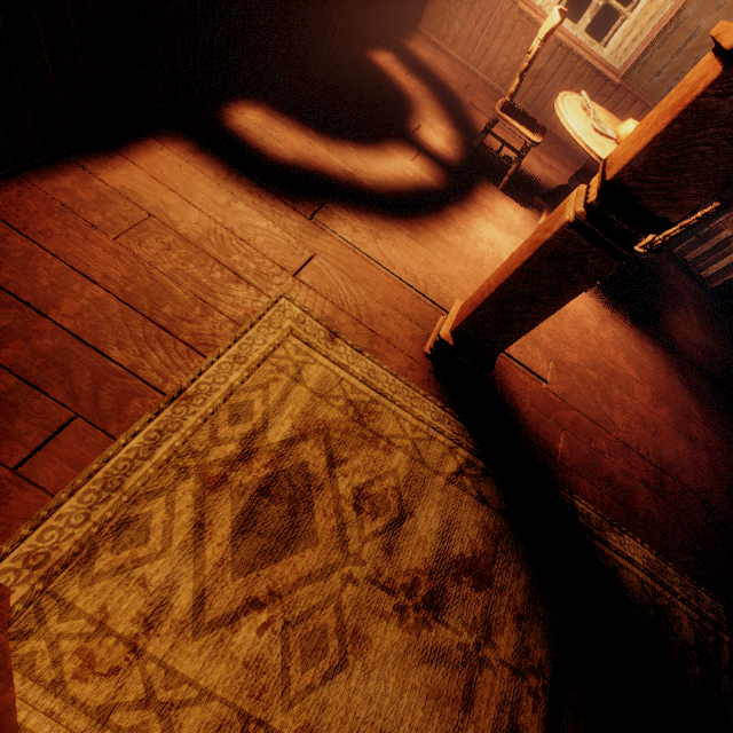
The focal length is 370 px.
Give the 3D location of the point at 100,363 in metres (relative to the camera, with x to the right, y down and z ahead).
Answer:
(-1.11, -0.01, 1.52)

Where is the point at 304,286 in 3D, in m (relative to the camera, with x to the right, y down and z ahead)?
(-0.36, -0.47, 2.14)

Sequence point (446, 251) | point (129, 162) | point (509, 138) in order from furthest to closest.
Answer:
point (509, 138) > point (446, 251) > point (129, 162)

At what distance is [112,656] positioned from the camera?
112cm

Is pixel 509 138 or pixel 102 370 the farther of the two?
pixel 509 138

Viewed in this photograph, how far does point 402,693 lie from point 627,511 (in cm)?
179

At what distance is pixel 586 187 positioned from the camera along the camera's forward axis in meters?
1.53

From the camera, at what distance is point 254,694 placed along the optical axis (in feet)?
3.94

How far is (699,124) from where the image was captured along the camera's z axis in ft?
3.66

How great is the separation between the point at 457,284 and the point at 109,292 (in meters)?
2.14

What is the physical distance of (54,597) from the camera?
3.72ft

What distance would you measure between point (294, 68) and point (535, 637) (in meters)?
4.37

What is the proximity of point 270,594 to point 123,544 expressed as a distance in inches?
21.3

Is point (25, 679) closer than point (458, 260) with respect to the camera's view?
Yes

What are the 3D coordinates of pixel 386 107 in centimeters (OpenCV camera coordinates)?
(20, -258, 365)

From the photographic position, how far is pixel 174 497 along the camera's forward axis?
138cm

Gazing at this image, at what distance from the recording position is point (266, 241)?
2197mm

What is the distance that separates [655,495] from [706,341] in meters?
2.52

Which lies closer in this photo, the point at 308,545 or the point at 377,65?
the point at 308,545

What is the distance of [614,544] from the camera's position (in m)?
2.08

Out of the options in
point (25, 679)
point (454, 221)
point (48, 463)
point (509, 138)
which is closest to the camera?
point (25, 679)

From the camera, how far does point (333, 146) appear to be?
296 centimetres

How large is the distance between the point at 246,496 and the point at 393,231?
209 cm
